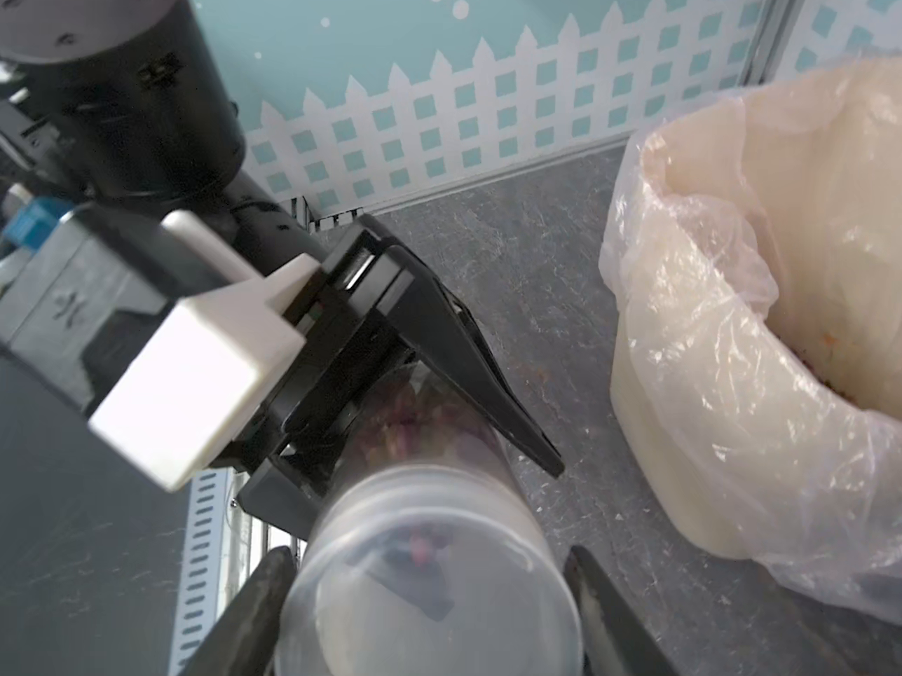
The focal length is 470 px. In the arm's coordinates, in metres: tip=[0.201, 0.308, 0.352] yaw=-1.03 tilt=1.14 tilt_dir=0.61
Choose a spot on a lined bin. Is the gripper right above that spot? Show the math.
Lined bin: pixel (863, 275)
Spot straight below the gripper: (435, 586)
Offset right in the picture ≈ 0.291 m
Offset up in the picture ≈ 0.222 m
Picture right, in the arm's axes = (cos(yaw), sin(yaw)) = (cos(-1.03), sin(-1.03)) = (0.515, -0.857)
Picture up, in the arm's axes = (-sin(yaw), cos(yaw)) = (0.857, 0.515)
Move = offset right × picture right + offset up × picture up = 0.291 × (0.515, -0.857) + 0.222 × (0.857, 0.515) = (0.340, -0.135) m
Goal = tip + move = (0.201, 0.308) + (0.340, -0.135) = (0.541, 0.173) m
Distance to move = √(0.340² + (-0.135)²) = 0.366 m
Lined up (within 0.02 m)? 0.366 ≥ 0.02, so no
